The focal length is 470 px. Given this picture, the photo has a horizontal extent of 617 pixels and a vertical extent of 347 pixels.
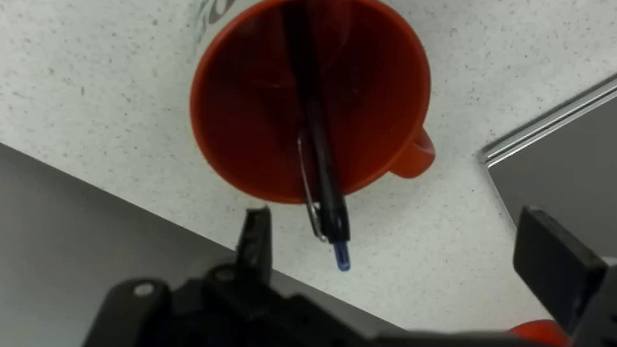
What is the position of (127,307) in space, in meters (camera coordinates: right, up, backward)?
(-0.040, -0.030, -0.102)

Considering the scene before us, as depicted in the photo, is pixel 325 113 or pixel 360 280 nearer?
pixel 325 113

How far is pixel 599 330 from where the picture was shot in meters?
0.089

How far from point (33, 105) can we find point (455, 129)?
0.796 ft

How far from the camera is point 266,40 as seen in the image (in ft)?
0.764

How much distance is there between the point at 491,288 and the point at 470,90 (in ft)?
0.700

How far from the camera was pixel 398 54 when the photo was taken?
0.169 metres

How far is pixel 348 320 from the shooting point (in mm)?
409

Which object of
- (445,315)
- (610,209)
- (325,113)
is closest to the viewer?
(325,113)

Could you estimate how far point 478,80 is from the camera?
27.6 cm

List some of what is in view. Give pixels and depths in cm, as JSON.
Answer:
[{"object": "pen", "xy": [318, 129], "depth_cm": 18.0}]

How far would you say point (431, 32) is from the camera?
252mm

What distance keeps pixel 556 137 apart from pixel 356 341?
268mm

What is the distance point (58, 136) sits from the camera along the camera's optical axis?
255 millimetres

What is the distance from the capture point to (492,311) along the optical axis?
0.440m

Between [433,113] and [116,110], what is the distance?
0.603ft

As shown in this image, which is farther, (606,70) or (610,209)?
(610,209)

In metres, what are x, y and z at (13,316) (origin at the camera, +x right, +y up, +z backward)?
(-0.170, -0.082, -0.267)
